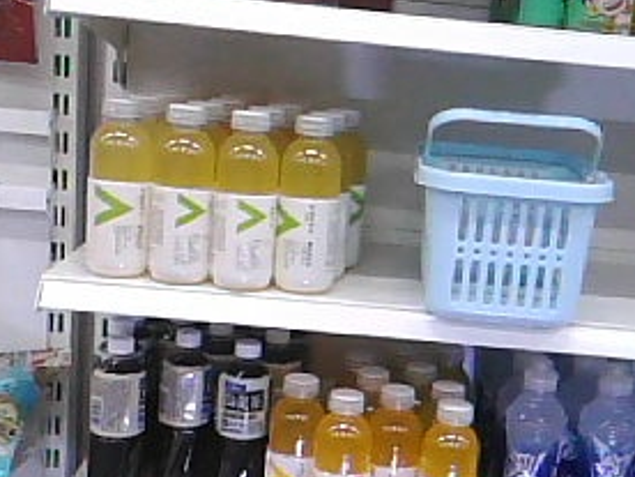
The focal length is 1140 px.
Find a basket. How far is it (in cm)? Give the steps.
Pixel: (507, 261)
Edge pixels: (423, 212), (595, 225)
Span in pixels = sqrt((595 - 423)**2 + (225 - 212)**2) = 172 px
Physical span ~ 16.8 cm
Distance = focal length * physical span / span in pixels = 1140 * 16.8 / 172 = 111.3 cm
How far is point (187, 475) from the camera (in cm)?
133.5
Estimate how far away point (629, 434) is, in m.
1.273
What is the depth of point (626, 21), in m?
1.120
